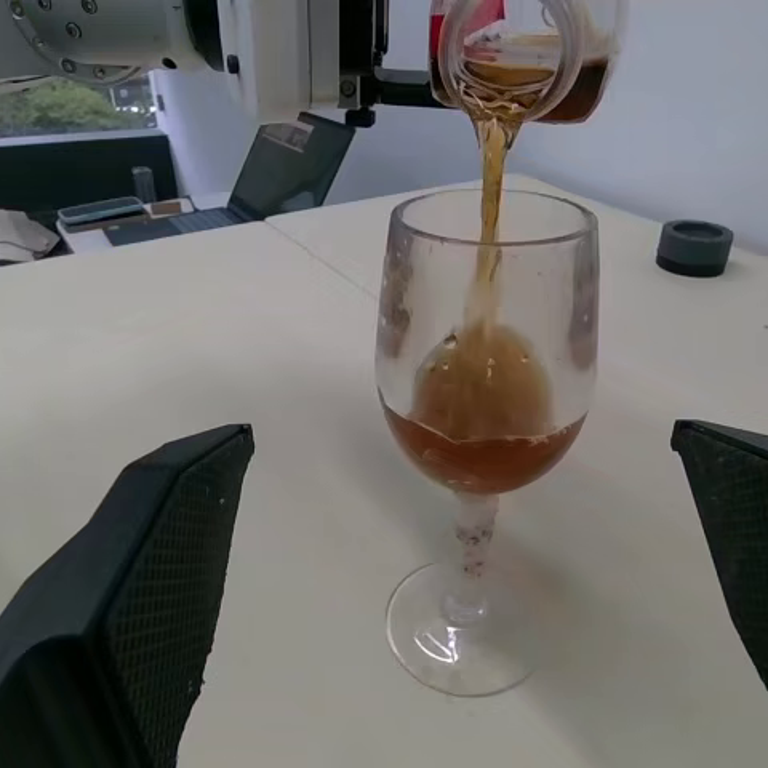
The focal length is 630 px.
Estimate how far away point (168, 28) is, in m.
0.245
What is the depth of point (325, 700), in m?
0.236
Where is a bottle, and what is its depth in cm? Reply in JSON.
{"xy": [496, 68], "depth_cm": 19.3}
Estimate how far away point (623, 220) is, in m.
0.742
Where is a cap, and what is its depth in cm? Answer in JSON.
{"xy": [692, 247], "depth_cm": 58.9}
